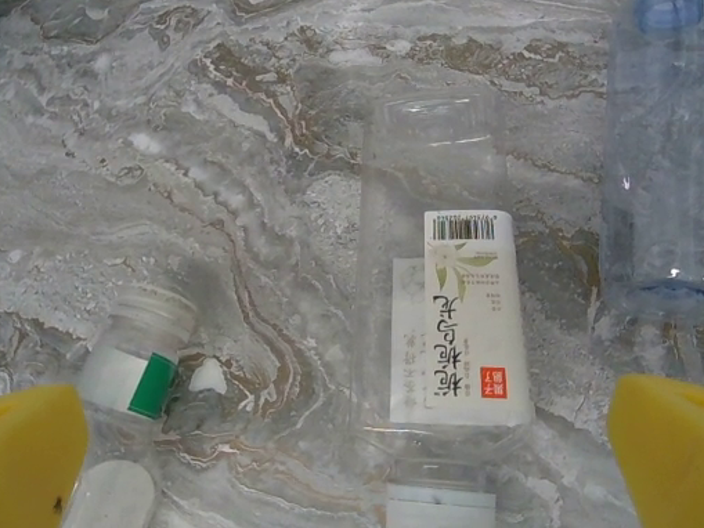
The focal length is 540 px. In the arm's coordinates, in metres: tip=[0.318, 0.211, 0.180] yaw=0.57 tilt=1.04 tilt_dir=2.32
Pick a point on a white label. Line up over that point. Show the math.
White label: pixel (450, 326)
Spot straight below the gripper: (447, 476)
Gap right in the picture: about 0.009 m
Gap up in the picture: about 0.051 m
Picture right, in the arm's axes = (cos(yaw), sin(yaw)) = (cos(0.57), sin(0.57)) = (0.842, 0.540)
Picture up, in the arm's axes = (-sin(yaw), cos(yaw)) = (-0.540, 0.842)
Move = gap right * picture right + gap up * picture up = 0.009 * (0.842, 0.540) + 0.051 * (-0.540, 0.842) = (-0.020, 0.048) m
Goal = tip + move = (0.318, 0.211) + (-0.020, 0.048) = (0.298, 0.259) m
Length of the move = sqrt((-0.020)^2 + 0.048^2) = 0.052 m
Lined up before the move (within 0.02 m)? 0.052 >= 0.02, so no
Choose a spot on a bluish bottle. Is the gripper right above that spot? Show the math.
Bluish bottle: pixel (678, 147)
Spot straight below the gripper: (447, 476)
Gap right in the picture: about 0.109 m
Gap up in the picture: about 0.115 m
Picture right, in the arm's axes = (cos(yaw), sin(yaw)) = (cos(0.57), sin(0.57)) = (0.842, 0.540)
Picture up, in the arm's axes = (-sin(yaw), cos(yaw)) = (-0.540, 0.842)
Move = gap right * picture right + gap up * picture up = 0.109 * (0.842, 0.540) + 0.115 * (-0.540, 0.842) = (0.030, 0.156) m
Goal = tip + move = (0.318, 0.211) + (0.030, 0.156) = (0.348, 0.367) m
Length of the move = sqrt(0.030^2 + 0.156^2) = 0.159 m
Lined up (within 0.02 m)? 0.159 >= 0.02, so no
